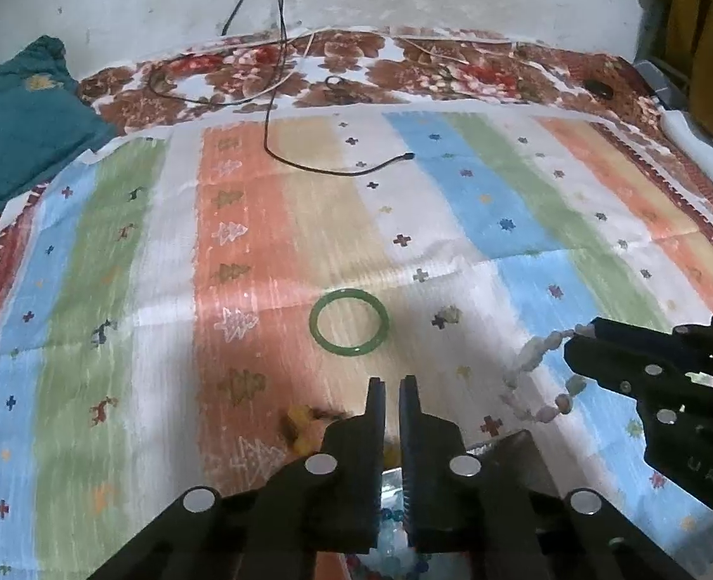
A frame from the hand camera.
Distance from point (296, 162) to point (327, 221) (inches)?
5.4

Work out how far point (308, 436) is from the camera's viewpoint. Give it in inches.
11.2

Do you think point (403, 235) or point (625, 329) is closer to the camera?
point (625, 329)

